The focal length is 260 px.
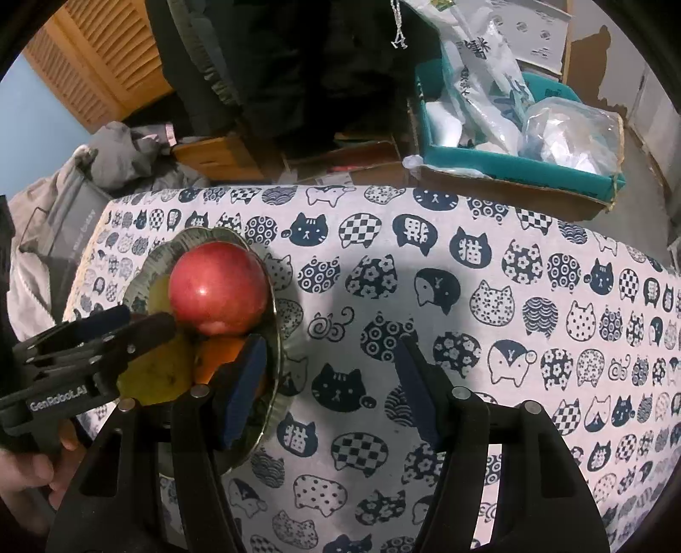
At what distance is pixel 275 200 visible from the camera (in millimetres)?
264

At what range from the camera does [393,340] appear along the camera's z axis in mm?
178

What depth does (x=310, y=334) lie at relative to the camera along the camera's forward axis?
0.675 ft

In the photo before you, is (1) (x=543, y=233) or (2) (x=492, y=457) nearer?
(2) (x=492, y=457)

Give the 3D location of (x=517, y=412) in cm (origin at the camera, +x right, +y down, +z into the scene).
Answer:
(6.4, 4.7, 6.3)

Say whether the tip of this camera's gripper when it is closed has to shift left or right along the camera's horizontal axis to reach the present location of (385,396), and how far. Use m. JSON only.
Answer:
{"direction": "right", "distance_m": 0.038}

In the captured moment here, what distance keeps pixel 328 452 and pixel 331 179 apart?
20.67 inches

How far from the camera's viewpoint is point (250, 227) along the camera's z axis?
10.66 inches

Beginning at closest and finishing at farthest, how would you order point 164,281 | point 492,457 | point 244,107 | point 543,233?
point 492,457, point 543,233, point 164,281, point 244,107

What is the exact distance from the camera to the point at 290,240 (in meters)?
0.250

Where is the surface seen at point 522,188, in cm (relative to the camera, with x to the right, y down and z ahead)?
(26.5, -11.9, 27.6)

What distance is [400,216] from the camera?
20.7 cm

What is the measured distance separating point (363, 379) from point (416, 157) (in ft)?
0.957

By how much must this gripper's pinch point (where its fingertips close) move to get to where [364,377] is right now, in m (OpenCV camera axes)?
(0.023, 0.034, 0.044)

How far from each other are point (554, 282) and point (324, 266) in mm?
210

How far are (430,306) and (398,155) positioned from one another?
43.8cm

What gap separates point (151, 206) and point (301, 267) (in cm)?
29.5

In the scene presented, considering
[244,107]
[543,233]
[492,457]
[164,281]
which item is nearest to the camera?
[492,457]

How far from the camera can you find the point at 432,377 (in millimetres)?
83

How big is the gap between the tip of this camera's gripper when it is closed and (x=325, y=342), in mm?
62

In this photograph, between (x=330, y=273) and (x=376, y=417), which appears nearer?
(x=376, y=417)

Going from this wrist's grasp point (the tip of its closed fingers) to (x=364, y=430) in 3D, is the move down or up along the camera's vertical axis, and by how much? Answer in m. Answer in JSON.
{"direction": "down", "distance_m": 0.072}

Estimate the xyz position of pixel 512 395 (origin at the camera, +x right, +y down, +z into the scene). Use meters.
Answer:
(0.143, 0.094, 0.153)

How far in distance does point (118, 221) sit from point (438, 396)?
0.543m

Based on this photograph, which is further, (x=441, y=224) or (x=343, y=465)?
(x=441, y=224)

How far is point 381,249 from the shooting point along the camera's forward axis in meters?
0.201

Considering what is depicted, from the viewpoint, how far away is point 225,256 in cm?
15.5
